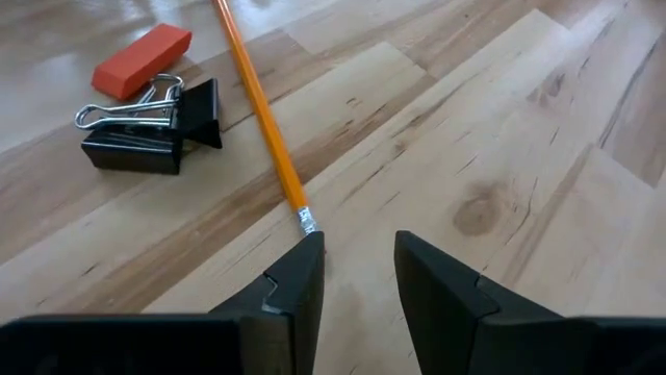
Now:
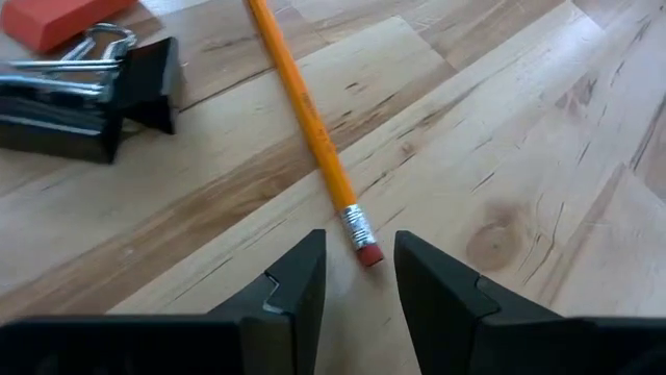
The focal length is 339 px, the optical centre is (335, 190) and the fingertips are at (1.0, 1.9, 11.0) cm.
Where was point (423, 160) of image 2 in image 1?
[413, 154]
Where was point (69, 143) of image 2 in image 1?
[149, 161]
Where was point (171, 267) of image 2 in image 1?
[228, 243]
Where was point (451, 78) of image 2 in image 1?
[432, 86]
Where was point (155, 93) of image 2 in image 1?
[208, 121]
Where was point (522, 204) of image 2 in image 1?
[500, 182]
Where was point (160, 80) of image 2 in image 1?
[212, 109]
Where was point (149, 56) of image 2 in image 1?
[196, 94]
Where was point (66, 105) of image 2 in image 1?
[144, 135]
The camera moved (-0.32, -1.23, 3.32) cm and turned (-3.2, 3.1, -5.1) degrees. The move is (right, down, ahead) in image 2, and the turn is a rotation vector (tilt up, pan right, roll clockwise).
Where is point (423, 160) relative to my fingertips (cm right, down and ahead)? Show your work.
Same point in image 1: (413, 154)
Lens distortion: small
Corrected for the turn = (413, 154) rotated by (3.2, -3.1, 5.1) degrees = (398, 142)
Shift in x = 398 - 423 = -25 px
Pixels from centre = 398 - 335 = 63 px
Depth = (focal length * move right - pixels from centre * move ahead) / shift = (339 * (-0.32) - 63 * 3.32) / (-25) = (-108.48 - 209.16) / (-25) = -317.64 / (-25) = 12.7 cm
Right of the camera = (x - centre x) * depth / focal length = (423 - 335) * 12.7 / 339 = 3.3 cm
Down from the camera = (y - centre y) * depth / focal length = (160 - 190) * 12.7 / 339 = -1.1 cm
From the fingertips = (right, down, depth) - fingertips = (3.3, -1.1, 12.7) - (1.0, 1.9, 11.0) = (2.3, -3.0, 1.7) cm
Is that point where the fingertips would close? no
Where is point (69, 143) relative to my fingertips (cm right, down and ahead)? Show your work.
Same point in image 1: (149, 161)
Lens distortion: small
Corrected for the turn = (149, 161) rotated by (3.2, -3.1, 5.1) degrees = (127, 123)
Shift in x = 127 - 69 = 58 px
Pixels from centre = 127 - 335 = -208 px
Depth = (focal length * move right - pixels from centre * move ahead) / shift = (339 * (-0.32) - (-208) * 3.32) / 58 = (-108.48 - (-690.56)) / 58 = 582.08 / 58 = 10.0 cm
Right of the camera ~ -8.0 cm
Down from the camera ~ -1.4 cm
From the fingertips = (right, down, depth) - fingertips = (-8.0, -1.4, 10.0) - (1.0, 1.9, 11.0) = (-9.0, -3.3, -1.0) cm
Is that point where the fingertips would close? no
